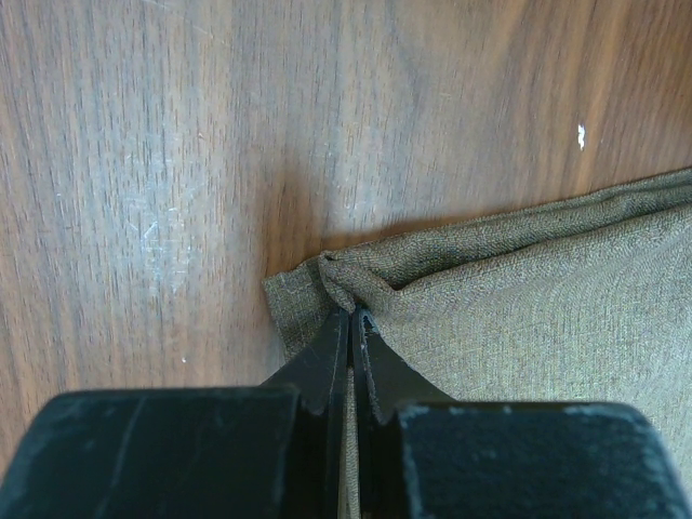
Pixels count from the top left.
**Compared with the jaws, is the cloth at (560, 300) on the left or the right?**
right

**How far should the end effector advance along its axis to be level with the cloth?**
1.7 cm

